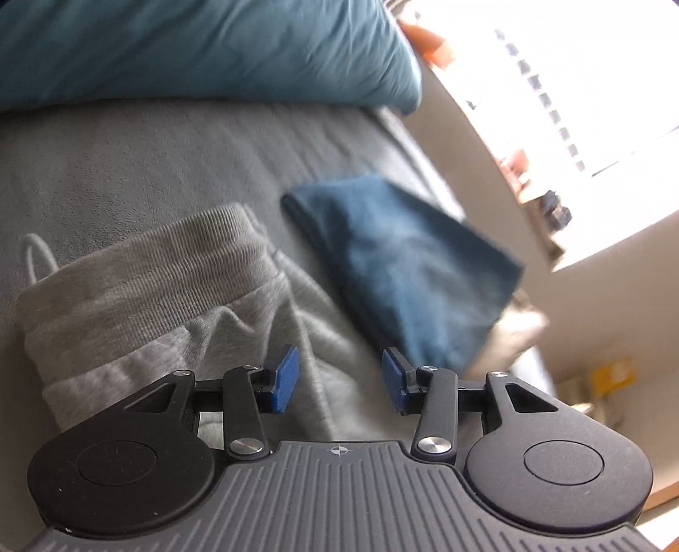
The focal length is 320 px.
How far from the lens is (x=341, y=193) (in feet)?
1.08

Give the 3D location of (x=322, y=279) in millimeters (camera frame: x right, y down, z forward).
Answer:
(-16, 1, 281)

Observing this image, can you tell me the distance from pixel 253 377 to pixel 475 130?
139.2 centimetres

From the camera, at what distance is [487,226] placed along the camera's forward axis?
4.409 feet

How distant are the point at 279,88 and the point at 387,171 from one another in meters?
0.25

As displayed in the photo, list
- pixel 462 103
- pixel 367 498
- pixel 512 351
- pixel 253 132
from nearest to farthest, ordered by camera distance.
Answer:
pixel 367 498 < pixel 253 132 < pixel 512 351 < pixel 462 103

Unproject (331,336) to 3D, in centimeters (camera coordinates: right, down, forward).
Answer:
(-0.7, 4.5, 24.4)

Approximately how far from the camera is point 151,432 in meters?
0.06

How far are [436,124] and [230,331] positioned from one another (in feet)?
4.37

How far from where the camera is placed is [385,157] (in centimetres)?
51.6

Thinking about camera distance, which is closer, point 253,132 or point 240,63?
point 240,63

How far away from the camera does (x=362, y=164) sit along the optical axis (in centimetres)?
43.5

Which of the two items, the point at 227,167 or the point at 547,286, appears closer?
the point at 227,167

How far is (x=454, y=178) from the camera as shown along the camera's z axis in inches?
50.70

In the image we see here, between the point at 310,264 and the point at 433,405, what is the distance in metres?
0.21

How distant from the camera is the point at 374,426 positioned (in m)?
0.23

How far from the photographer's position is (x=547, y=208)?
131.7 cm
